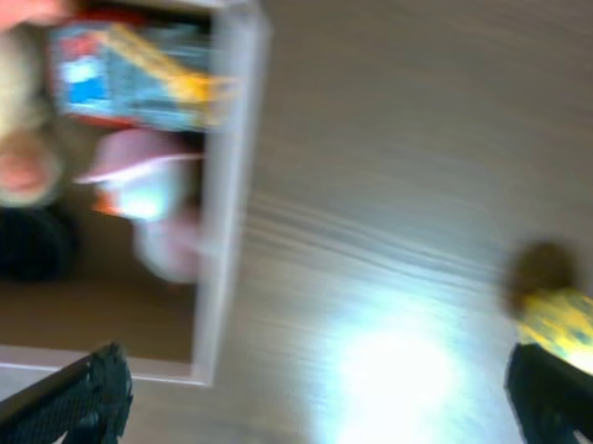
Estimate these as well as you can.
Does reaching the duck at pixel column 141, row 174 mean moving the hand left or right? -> Left
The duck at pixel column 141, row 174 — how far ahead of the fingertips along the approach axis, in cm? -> Approx. 14.1 cm
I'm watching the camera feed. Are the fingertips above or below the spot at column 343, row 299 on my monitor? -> Below
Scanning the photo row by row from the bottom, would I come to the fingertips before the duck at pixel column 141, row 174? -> Yes
